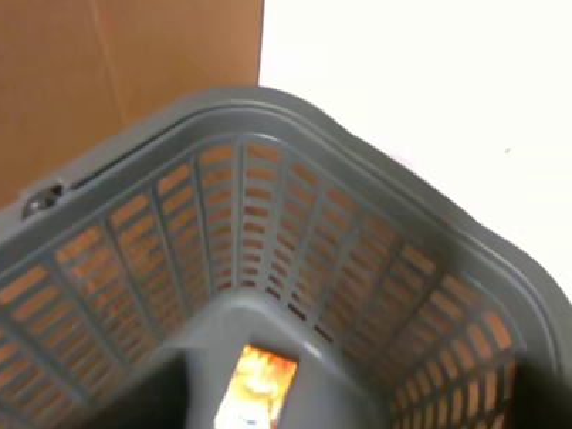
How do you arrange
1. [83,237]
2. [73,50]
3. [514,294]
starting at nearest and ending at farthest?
[514,294], [83,237], [73,50]

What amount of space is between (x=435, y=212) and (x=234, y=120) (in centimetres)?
14.2

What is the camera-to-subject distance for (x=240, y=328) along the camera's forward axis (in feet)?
1.59

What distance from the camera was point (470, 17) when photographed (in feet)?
1.36

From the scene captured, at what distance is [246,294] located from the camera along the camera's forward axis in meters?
0.50

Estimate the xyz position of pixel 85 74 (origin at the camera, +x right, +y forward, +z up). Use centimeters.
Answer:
(-17.9, 44.4, 12.7)

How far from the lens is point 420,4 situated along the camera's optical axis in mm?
442

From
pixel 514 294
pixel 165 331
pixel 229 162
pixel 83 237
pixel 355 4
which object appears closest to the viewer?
pixel 514 294

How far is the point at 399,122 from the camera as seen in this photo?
21.77 inches

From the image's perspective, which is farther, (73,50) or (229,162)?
(73,50)

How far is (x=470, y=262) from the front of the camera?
270 millimetres

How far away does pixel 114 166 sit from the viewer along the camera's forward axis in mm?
267

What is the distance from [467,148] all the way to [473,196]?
70 mm

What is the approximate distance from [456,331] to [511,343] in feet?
0.15

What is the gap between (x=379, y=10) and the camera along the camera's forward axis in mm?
478

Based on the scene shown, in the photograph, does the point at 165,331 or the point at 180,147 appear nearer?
the point at 180,147

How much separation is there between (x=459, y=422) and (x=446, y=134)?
0.32m

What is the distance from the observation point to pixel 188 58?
533mm

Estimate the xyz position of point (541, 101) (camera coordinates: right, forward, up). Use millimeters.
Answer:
(248, 417, 110)

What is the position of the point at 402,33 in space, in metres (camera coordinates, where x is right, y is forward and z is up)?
(0.124, 0.476, 0.193)

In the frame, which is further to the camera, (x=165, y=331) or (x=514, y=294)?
(x=165, y=331)

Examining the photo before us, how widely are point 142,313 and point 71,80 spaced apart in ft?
0.71

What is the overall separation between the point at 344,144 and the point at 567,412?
0.24 meters
